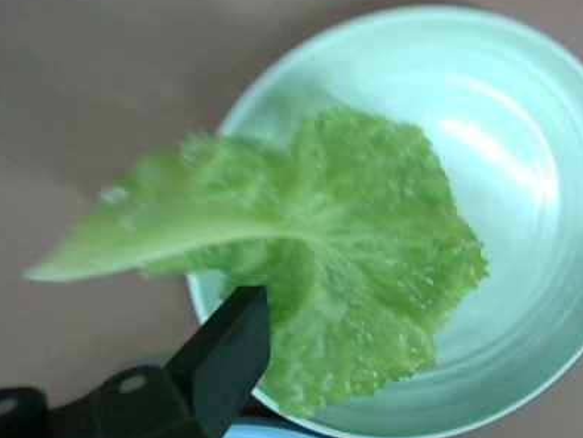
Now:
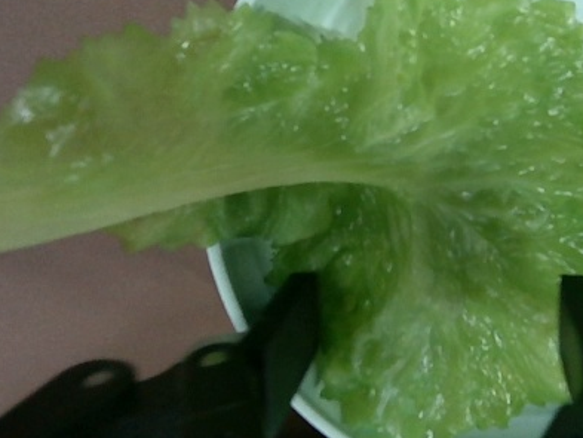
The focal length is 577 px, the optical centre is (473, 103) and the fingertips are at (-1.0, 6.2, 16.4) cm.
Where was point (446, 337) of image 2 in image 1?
[335, 334]
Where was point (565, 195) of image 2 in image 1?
[412, 244]
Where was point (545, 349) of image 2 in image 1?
[397, 341]
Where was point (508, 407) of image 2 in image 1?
[374, 381]
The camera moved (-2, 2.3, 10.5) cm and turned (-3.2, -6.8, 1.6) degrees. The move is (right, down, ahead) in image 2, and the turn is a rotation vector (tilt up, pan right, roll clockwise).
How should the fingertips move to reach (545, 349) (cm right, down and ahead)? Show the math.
Same point in image 1: (397, 341)
Lens distortion: small
Without the rotation = (397, 341) rotated by (3.2, 6.8, -1.6) degrees = (473, 303)
Shift in x = 473 - 545 = -72 px
Pixels from centre = 473 - 473 = 0 px
Depth = (focal length × move right - pixels from centre × move ahead) / shift = (577 × (-2) - 0 × 10.5) / (-72) = (-1154 - 0) / (-72) = -1154 / (-72) = 16.0 cm
Right of the camera = (x - centre x) × depth / focal length = (545 - 473) × 16.0 / 577 = 2.0 cm
Down from the camera = (y - centre y) × depth / focal length = (349 - 103) × 16.0 / 577 = 6.8 cm
Offset = (right, down, depth) - fingertips = (2.0, 6.8, 16.0) - (-1.0, 6.2, 16.4) = (3.0, 0.6, -0.4) cm
Would the fingertips close on that exact spot? maybe
